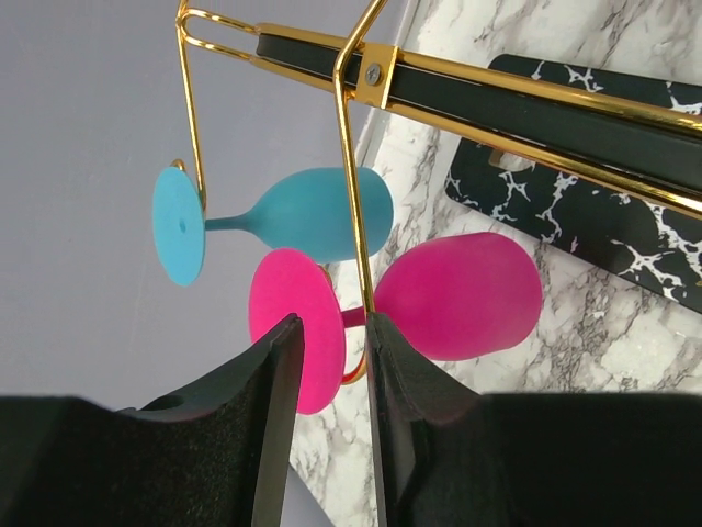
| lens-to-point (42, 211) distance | 37.7 cm. |
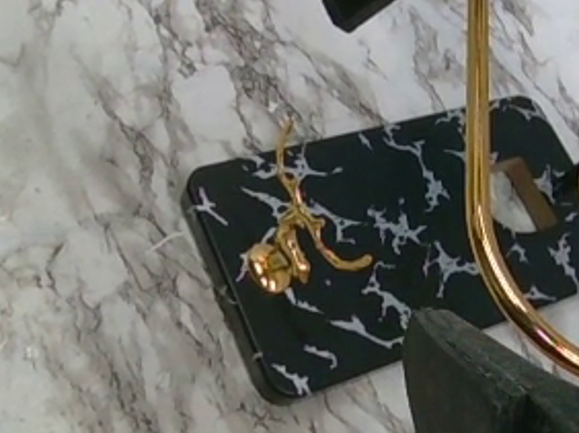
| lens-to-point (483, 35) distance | 18.2 cm. |
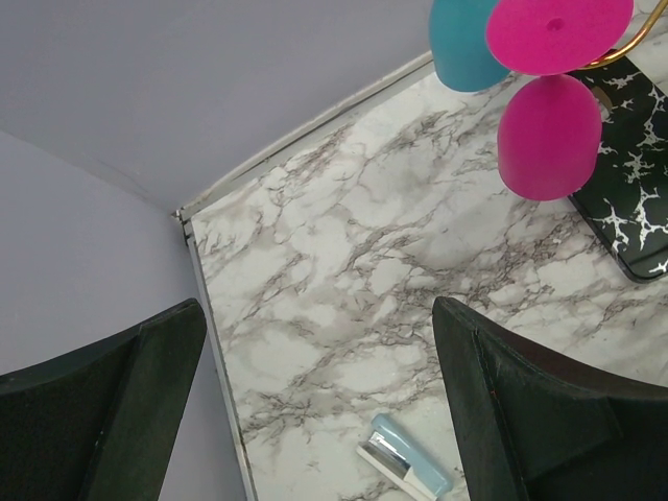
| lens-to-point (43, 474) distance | 6.8 cm. |
